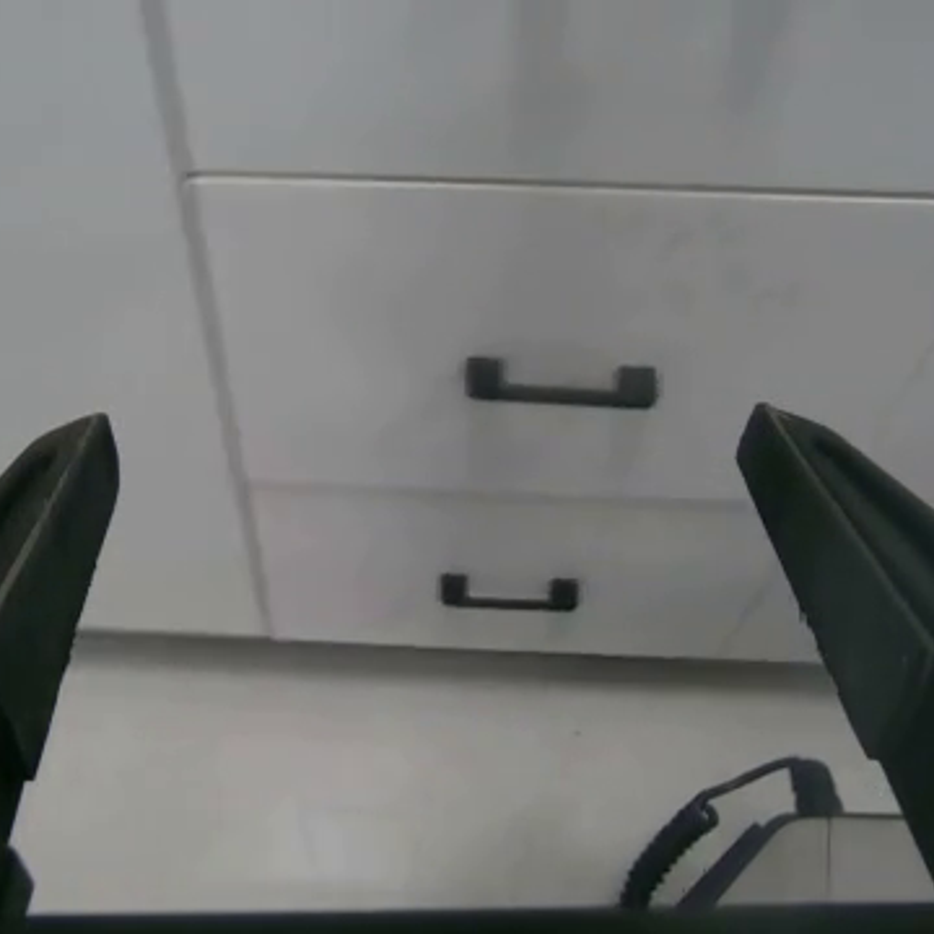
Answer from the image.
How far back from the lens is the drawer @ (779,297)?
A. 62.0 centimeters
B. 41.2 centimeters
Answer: B
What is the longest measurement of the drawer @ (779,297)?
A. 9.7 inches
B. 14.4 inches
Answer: B
